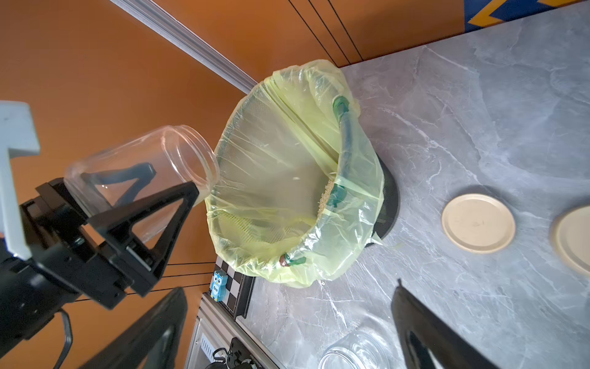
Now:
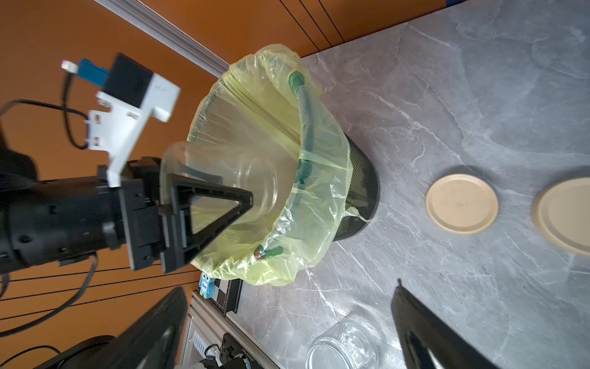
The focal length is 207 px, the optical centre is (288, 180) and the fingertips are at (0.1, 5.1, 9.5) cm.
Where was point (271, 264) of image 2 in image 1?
[293, 270]
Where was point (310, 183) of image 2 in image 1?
[342, 207]
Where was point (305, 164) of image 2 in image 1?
[340, 189]
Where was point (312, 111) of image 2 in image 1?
[352, 138]
